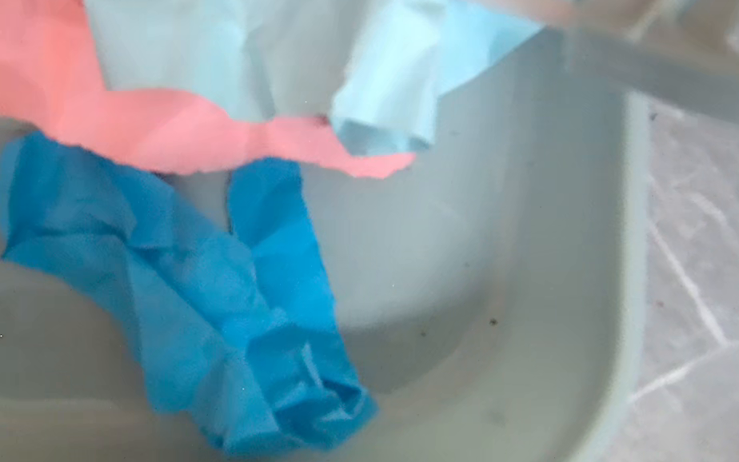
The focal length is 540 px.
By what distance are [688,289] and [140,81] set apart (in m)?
0.109

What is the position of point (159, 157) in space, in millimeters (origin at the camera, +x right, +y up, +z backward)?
(-29, 10, -71)

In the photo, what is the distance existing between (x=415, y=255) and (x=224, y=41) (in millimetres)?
53

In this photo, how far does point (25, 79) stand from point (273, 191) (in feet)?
0.134

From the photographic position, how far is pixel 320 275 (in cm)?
9.1

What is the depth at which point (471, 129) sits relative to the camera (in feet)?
0.331

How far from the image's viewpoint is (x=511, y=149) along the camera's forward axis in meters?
0.103

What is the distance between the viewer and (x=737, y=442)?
0.134m

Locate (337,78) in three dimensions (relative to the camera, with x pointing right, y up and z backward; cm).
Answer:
(-0.4, 1.7, -6.4)

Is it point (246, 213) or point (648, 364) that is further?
point (648, 364)

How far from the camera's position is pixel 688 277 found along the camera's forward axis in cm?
12.4

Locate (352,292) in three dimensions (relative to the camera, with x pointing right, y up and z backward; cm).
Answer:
(-0.4, -1.0, -9.9)

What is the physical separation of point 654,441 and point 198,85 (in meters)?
0.112

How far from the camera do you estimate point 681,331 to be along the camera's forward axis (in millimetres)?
125

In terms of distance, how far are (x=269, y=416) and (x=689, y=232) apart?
3.41 inches

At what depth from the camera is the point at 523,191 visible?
10.3 centimetres

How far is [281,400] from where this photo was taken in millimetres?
80

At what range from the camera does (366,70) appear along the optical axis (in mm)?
65

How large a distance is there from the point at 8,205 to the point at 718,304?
130mm
